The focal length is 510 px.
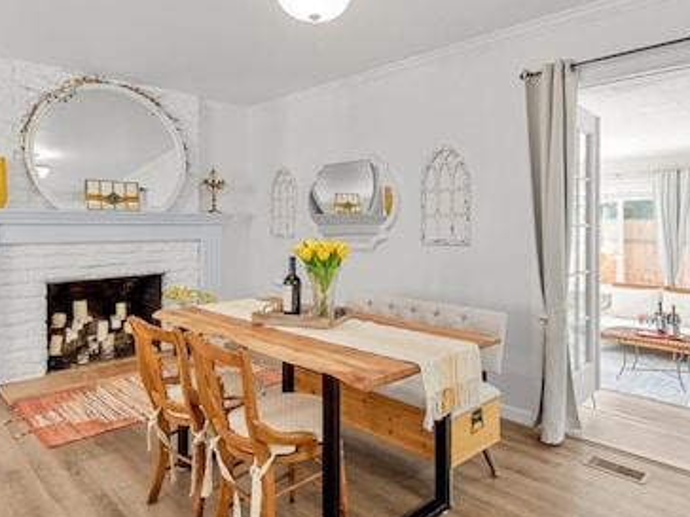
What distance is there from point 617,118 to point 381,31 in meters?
2.67

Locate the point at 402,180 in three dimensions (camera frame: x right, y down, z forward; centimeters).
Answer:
(47, -62, 399)

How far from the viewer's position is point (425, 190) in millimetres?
3814

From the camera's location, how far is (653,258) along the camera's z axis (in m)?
6.72

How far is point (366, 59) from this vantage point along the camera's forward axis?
151 inches

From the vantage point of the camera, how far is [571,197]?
2.98 m

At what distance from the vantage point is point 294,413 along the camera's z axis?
7.22 feet

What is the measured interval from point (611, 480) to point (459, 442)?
0.89 meters

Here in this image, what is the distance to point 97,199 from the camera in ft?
14.8

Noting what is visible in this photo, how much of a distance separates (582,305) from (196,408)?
8.41 ft

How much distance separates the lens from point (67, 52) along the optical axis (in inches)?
151

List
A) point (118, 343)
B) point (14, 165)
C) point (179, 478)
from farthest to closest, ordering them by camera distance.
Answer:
1. point (118, 343)
2. point (14, 165)
3. point (179, 478)

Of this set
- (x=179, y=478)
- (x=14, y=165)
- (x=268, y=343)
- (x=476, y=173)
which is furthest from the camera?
(x=14, y=165)

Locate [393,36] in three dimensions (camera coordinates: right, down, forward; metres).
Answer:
(0.33, -1.49, 3.36)

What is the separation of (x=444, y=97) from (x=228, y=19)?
5.09ft

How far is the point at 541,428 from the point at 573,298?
0.84 metres

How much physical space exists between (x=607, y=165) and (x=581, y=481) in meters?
5.51

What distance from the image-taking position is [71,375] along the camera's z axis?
14.5 feet

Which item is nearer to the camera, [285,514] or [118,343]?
[285,514]

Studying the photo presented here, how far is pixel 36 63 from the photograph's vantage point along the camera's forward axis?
413cm

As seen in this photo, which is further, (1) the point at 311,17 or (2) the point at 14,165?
(2) the point at 14,165

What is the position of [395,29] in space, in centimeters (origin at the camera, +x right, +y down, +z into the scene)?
(33, -148, 322)

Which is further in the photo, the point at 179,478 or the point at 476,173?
the point at 476,173
